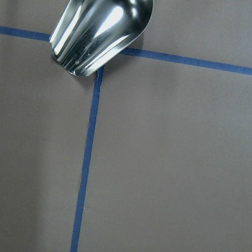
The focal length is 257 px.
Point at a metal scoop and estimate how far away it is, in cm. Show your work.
Position in the image: (100, 24)
Edge pixels: (66, 5), (133, 42)
Size in the image = √((133 - 66)² + (42 - 5)²) = 77 px
Physical size ≈ 9.7 cm
Distance = focal length · physical size / size in the image = 257 · 9.7 / 77 = 32.4 cm
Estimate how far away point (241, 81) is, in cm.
37.6
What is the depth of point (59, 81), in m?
0.354
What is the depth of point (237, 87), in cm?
37.6
